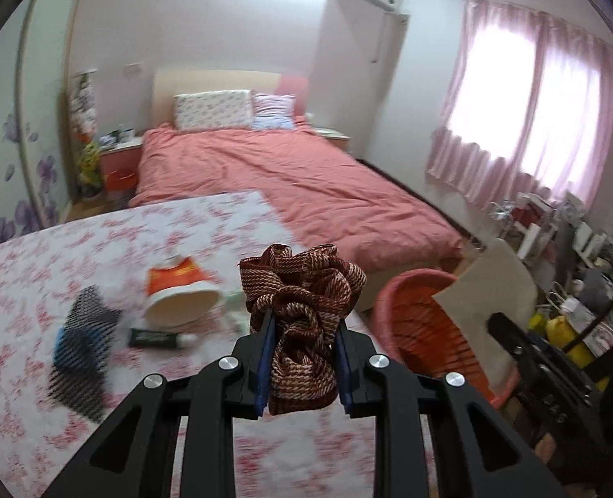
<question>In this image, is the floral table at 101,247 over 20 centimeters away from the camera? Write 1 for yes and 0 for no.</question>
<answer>1</answer>
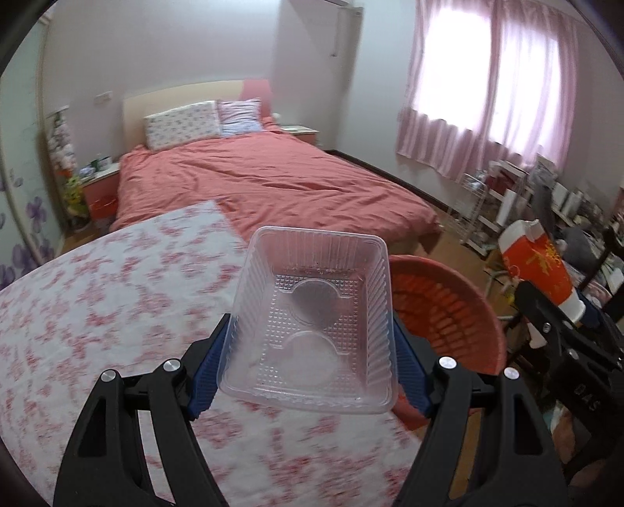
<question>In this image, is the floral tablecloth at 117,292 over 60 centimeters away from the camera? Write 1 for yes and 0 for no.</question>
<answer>0</answer>
